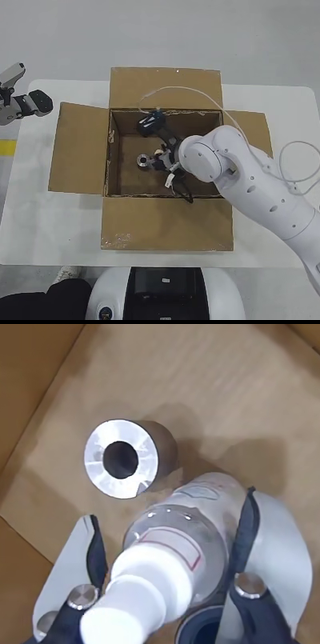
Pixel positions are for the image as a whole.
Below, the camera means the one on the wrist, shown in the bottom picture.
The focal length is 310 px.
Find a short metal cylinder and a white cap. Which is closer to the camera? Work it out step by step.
Short metal cylinder: pixel (121, 459), depth ≈ 15.5 cm
White cap: pixel (126, 621), depth ≈ 7.4 cm
Depths: 7.4 < 15.5
Closer: white cap
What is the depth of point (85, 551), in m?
0.108
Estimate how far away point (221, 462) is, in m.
0.186
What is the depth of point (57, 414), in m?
0.202
